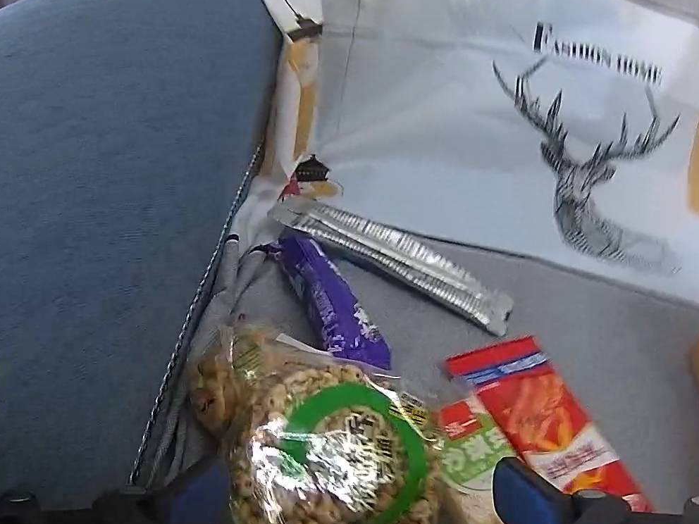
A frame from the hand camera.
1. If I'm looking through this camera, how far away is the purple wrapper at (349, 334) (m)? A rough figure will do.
0.26 m.
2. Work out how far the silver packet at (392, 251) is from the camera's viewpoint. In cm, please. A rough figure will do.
33 cm.
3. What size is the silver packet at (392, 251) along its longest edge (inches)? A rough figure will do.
7 in.
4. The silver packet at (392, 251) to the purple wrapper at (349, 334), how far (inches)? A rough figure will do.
3 in.
